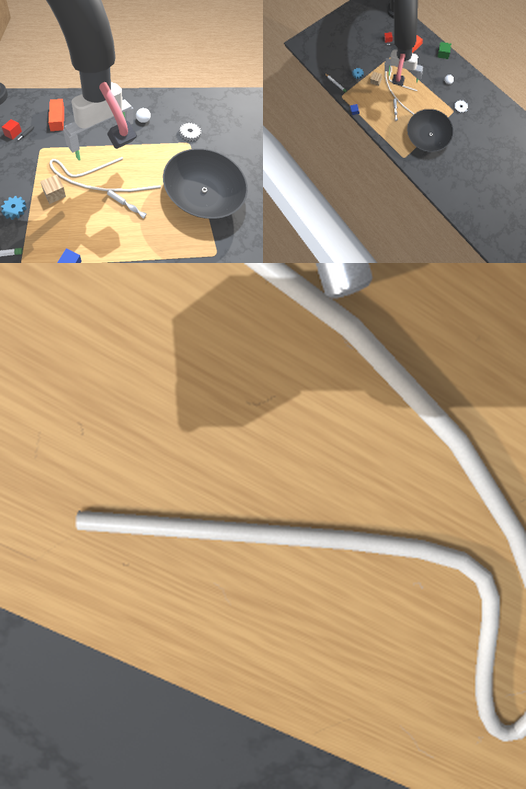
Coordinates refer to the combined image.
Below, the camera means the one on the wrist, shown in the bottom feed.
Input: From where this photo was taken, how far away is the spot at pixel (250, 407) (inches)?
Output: 7.1 inches
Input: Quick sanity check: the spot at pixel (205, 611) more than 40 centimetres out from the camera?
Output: no
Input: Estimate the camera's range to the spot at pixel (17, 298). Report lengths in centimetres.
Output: 17.1 centimetres
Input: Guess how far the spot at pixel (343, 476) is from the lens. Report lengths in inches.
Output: 7.4 inches
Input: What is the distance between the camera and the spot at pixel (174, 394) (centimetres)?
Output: 18.0 centimetres
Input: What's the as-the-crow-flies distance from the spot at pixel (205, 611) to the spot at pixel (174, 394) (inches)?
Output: 2.6 inches
